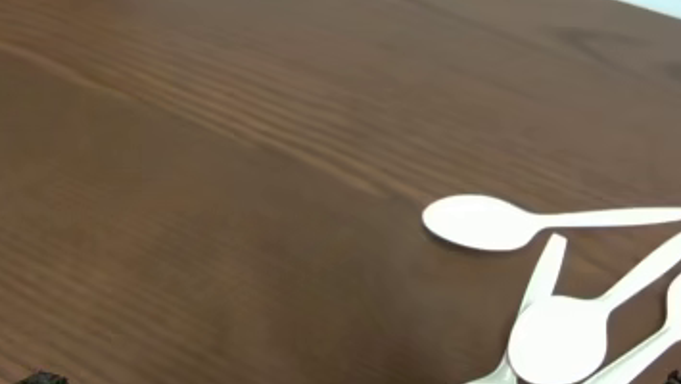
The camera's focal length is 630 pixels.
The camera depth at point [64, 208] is 12.0 inches.
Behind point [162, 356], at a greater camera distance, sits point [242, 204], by 2.6 inches.
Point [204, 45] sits 16.7 inches from the camera.
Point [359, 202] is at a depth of 13.0 inches.
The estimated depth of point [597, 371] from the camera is 10.6 inches.
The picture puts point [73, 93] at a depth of 14.6 inches.
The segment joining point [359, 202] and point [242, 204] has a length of 2.4 inches.
